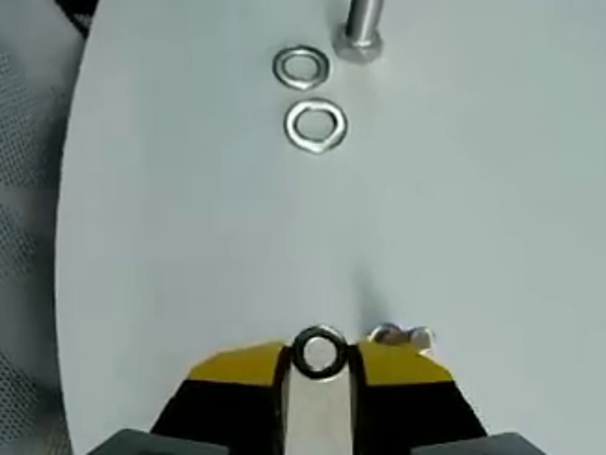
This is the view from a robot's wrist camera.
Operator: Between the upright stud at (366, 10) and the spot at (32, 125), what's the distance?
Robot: 9.0 inches
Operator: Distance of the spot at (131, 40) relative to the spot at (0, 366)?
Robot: 9.2 inches
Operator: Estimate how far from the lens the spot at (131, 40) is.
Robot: 9.3 inches
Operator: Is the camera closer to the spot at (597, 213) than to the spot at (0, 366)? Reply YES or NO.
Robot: NO
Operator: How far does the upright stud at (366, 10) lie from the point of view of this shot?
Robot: 7.8 inches
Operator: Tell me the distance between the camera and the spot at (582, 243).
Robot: 7.9 inches
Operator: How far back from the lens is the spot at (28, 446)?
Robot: 6.2 inches
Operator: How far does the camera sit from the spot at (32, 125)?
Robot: 8.4 inches
